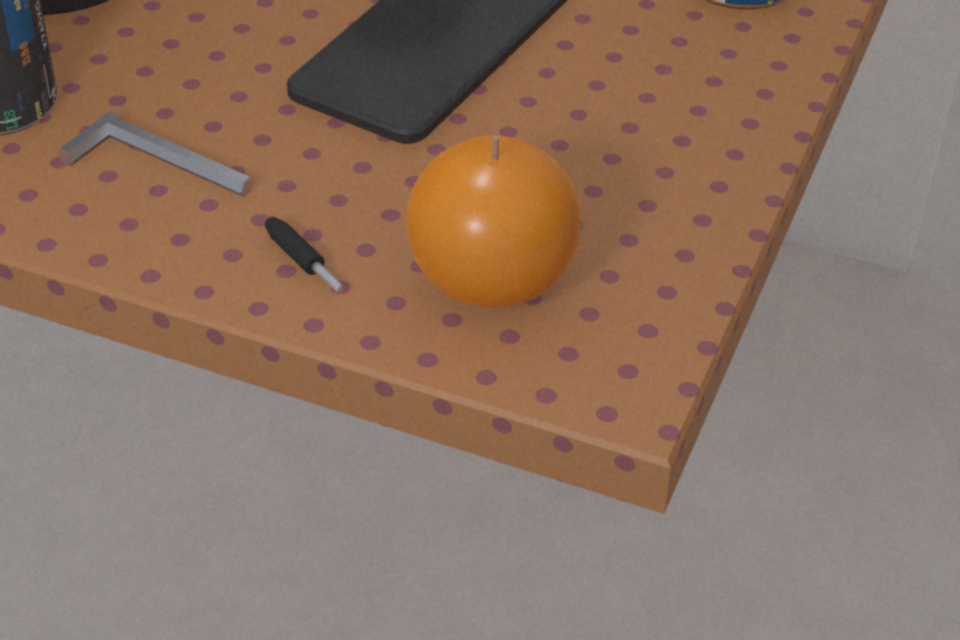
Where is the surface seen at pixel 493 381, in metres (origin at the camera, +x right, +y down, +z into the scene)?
(0.005, 0.024, 0.683)

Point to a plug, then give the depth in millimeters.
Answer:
[300,251], 723 millimeters

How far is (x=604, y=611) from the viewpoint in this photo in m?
1.43

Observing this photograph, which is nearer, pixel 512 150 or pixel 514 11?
pixel 512 150

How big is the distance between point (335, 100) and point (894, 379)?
3.113 ft

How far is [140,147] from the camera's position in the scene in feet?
2.55

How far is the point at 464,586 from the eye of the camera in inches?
56.76

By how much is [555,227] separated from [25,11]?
25.6 centimetres

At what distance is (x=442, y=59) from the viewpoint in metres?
0.82

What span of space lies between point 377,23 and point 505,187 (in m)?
0.20

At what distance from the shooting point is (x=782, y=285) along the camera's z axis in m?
1.71

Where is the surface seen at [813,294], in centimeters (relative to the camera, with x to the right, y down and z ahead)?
(32.2, -2.5, 170.5)

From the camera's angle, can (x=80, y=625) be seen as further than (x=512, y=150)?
Yes

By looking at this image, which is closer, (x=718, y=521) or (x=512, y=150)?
(x=512, y=150)

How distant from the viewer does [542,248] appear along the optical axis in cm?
67.6

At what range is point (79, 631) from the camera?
1.40m

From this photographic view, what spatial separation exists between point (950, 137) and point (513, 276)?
51.93 inches

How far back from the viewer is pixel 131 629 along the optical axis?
4.610ft
